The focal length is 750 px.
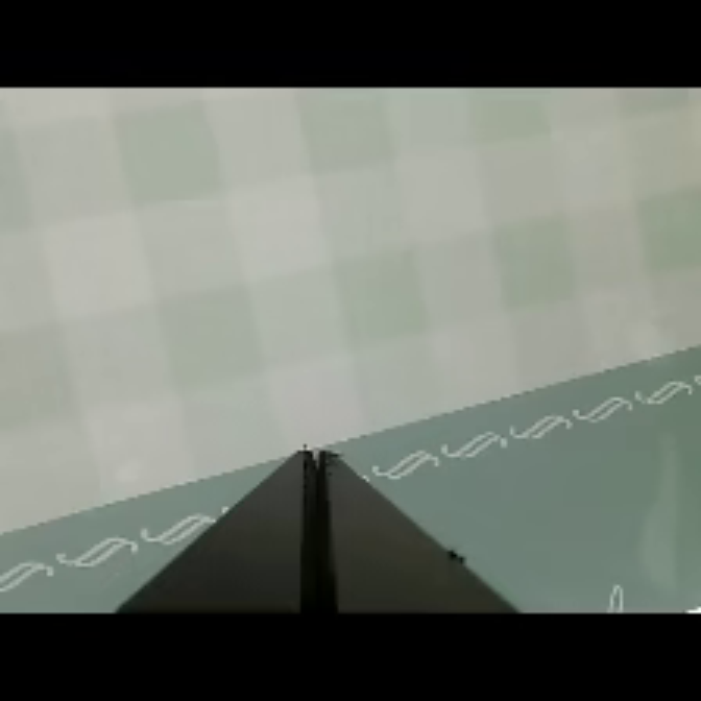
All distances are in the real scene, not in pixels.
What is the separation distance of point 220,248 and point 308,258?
0.125 feet

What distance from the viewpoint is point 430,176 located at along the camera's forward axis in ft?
1.11

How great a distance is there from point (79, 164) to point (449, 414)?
0.19 metres

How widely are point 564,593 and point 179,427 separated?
203mm

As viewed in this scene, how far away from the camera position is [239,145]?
31.9 centimetres

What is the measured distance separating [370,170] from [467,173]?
0.152ft

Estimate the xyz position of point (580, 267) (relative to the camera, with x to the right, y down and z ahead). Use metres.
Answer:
(0.121, -0.046, 0.360)

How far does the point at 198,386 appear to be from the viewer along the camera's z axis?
1.051ft

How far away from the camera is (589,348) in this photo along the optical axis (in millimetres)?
363

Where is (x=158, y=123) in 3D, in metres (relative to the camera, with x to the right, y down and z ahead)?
(-0.070, -0.099, 0.311)

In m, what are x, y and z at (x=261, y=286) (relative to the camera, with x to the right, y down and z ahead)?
(-0.028, -0.033, 0.324)

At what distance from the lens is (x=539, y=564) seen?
1.188ft

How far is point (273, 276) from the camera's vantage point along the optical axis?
1.068ft

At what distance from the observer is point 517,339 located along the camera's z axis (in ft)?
1.16

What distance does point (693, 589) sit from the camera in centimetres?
38.3

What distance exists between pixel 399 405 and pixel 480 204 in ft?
0.33

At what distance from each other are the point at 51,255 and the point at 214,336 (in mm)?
73

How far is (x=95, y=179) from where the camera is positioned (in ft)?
1.01
